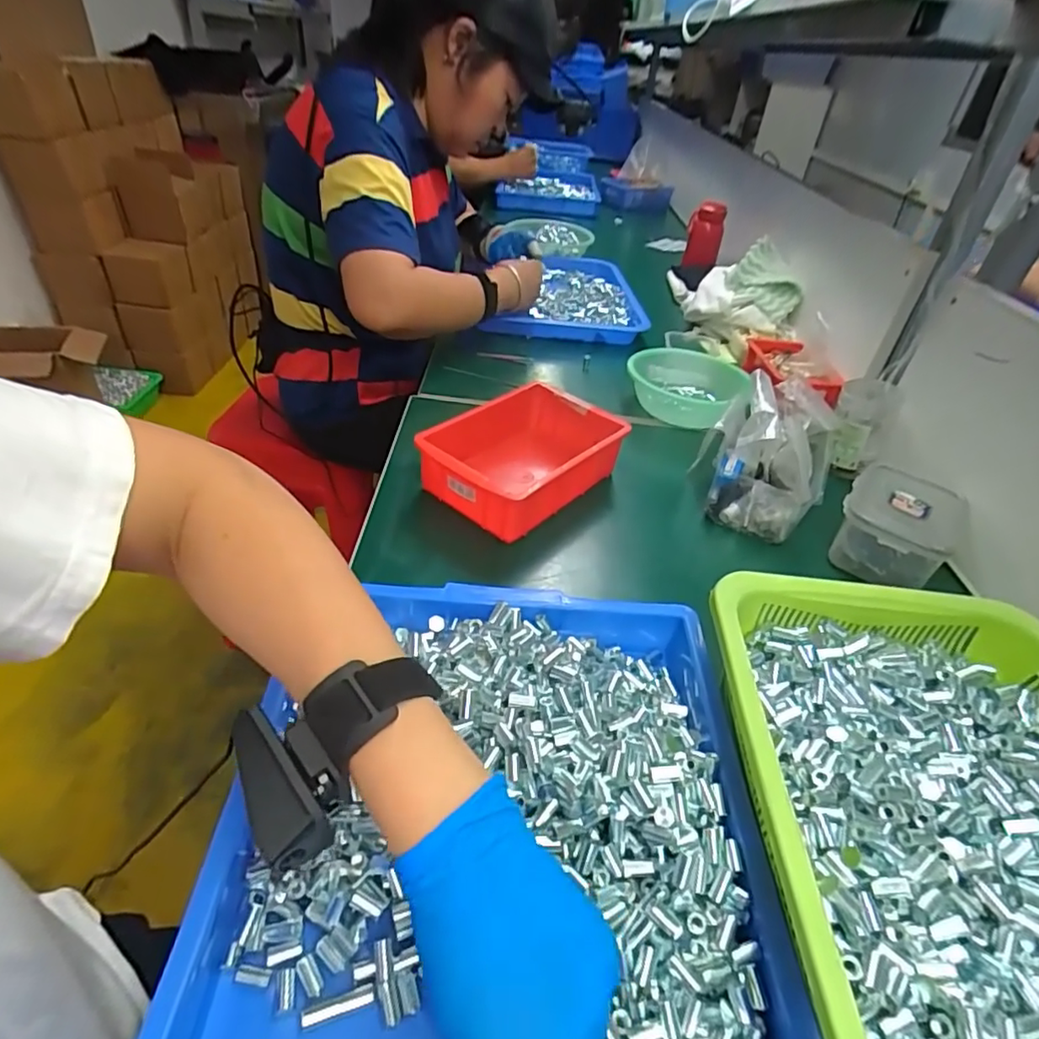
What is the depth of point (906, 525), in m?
0.539
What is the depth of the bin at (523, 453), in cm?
60.8
